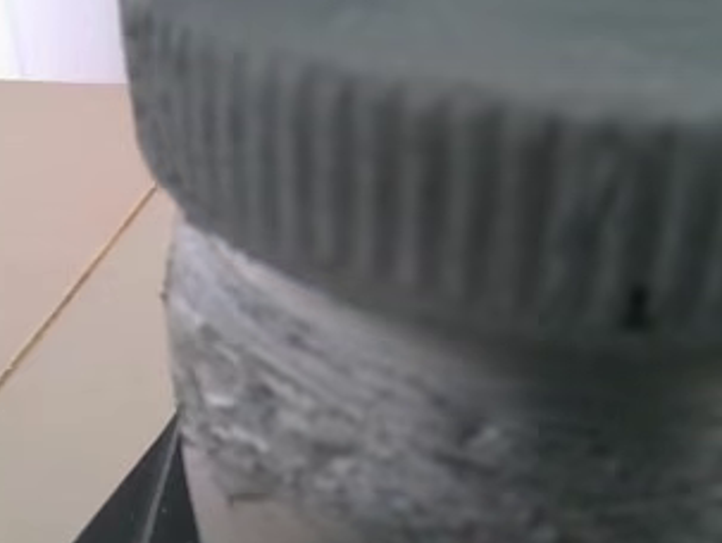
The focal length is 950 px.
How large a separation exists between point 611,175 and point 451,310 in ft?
0.037

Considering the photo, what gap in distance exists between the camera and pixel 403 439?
0.183 feet

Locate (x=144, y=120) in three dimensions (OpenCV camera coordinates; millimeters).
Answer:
(-14, -9, 60)

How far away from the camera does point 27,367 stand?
16.17 inches

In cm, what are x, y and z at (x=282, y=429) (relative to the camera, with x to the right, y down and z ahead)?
(-0.5, 1.0, 6.0)

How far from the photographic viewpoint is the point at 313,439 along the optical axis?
5.9 centimetres

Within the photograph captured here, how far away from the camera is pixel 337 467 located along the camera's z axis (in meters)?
0.058

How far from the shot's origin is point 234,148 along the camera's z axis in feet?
0.174

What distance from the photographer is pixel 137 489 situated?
75 mm

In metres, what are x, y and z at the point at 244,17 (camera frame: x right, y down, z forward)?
(-0.006, -0.014, 0.052)

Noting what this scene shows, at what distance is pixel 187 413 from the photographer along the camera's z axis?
0.215 feet

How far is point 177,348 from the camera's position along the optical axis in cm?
6.6

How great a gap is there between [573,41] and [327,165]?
0.015 meters

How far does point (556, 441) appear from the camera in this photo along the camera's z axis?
0.175 feet

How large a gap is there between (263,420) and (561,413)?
0.019 metres

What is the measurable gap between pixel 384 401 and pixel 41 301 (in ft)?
1.421

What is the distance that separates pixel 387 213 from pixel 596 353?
1.4cm
